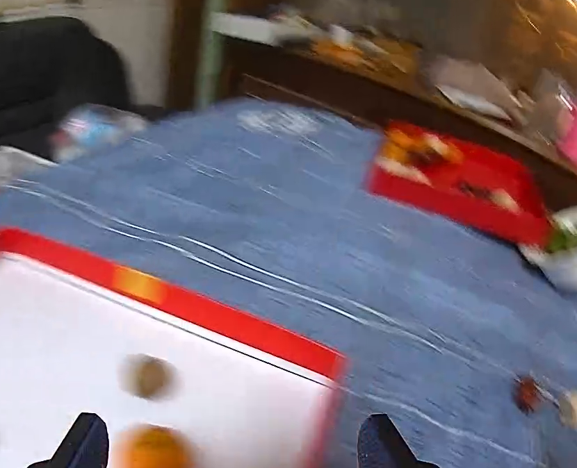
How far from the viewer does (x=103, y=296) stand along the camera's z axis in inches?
10.39

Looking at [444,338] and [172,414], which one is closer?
[172,414]

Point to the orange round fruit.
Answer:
(151, 459)

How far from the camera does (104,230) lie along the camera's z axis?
337 mm

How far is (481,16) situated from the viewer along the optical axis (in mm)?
875

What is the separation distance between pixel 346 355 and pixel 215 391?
0.096 meters

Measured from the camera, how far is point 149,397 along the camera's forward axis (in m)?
0.206

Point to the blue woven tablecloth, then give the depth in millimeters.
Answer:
[258, 207], 417 millimeters

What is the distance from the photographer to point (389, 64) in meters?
0.967

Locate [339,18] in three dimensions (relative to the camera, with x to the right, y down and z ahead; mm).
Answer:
(161, -617, 1105)

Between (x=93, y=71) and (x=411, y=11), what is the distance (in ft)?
2.973

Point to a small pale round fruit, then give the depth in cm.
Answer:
(576,409), 25.2 cm

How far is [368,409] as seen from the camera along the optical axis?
0.240m

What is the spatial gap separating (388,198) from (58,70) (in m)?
1.030

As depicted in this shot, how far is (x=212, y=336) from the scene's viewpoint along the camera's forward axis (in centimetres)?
25.6

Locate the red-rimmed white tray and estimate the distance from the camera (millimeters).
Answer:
(154,286), 258 millimeters

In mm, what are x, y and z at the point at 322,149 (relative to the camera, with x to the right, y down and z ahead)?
(49, -119, 594)

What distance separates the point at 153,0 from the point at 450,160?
52.08 inches

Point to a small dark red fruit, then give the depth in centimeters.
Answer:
[529, 392], 26.6 centimeters

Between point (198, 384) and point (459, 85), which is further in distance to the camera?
point (459, 85)

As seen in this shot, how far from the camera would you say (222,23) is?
107.9 cm

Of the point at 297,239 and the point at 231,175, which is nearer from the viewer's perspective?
the point at 297,239
